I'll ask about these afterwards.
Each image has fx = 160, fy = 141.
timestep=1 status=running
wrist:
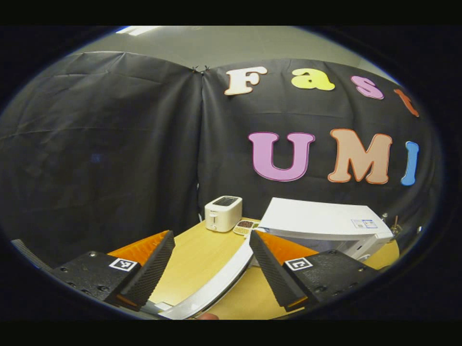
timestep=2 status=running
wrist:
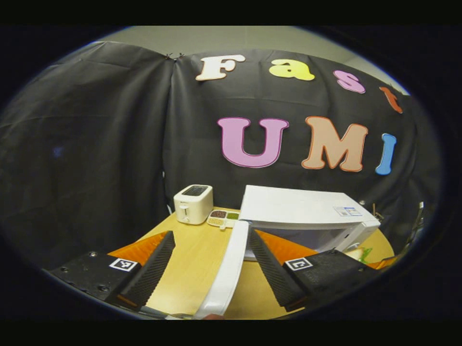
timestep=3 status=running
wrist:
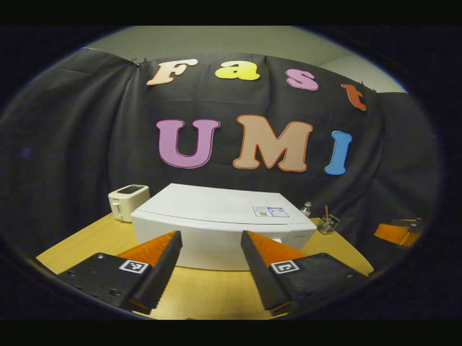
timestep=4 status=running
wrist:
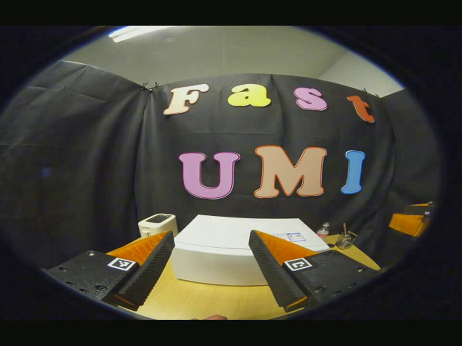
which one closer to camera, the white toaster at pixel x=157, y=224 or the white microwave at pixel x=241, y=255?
the white microwave

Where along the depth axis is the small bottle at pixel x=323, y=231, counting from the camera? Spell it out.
fifty-four centimetres

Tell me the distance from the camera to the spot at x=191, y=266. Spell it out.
thirty-one centimetres

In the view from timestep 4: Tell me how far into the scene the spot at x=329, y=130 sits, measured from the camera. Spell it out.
sixty-five centimetres

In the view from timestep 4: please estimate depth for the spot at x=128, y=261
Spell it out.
six centimetres

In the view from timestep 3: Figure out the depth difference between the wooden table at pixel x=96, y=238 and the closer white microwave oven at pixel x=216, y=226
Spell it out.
nine centimetres

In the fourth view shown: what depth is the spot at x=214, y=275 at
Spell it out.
thirty-one centimetres

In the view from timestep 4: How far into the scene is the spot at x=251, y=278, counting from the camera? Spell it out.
thirty centimetres

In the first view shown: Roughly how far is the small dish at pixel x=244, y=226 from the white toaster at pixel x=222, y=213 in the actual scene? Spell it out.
eighteen centimetres

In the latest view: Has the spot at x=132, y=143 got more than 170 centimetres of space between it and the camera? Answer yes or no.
no

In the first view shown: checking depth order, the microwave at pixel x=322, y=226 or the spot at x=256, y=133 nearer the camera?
the microwave at pixel x=322, y=226

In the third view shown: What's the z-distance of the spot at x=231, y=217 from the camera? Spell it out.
thirty centimetres

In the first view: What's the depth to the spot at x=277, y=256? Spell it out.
nine centimetres

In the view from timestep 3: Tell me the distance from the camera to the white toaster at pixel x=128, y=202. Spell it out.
fifty-one centimetres

